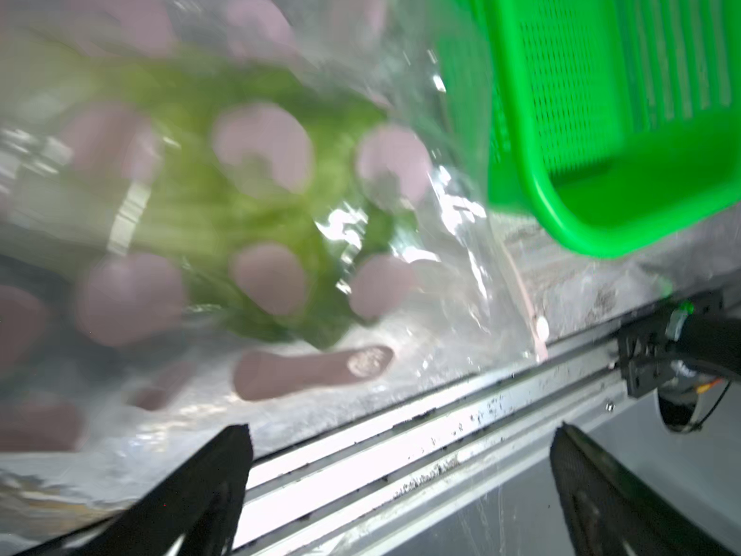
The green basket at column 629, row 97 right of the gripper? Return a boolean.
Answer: true
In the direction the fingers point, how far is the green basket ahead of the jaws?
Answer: about 29.4 centimetres
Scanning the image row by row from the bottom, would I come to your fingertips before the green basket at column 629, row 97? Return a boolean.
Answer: true
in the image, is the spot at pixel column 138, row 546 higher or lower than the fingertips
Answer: lower
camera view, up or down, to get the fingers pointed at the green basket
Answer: up
